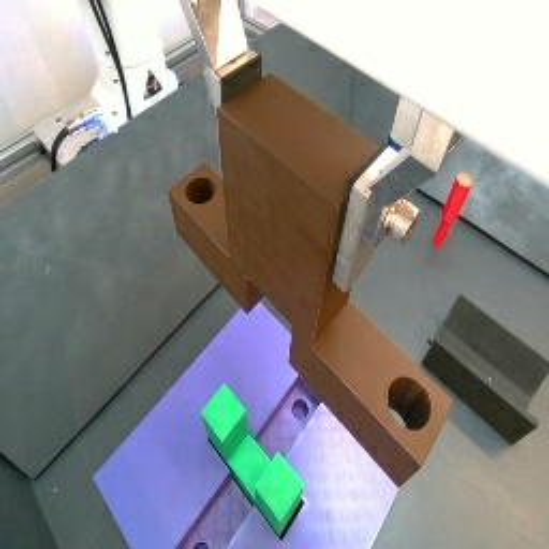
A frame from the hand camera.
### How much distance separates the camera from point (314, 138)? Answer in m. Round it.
0.13 m

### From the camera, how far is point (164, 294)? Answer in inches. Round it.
18 in

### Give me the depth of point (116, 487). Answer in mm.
329 mm

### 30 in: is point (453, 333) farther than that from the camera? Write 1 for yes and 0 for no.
0

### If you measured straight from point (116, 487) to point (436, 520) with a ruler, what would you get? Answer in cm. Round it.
34 cm

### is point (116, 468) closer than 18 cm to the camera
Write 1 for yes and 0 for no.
0

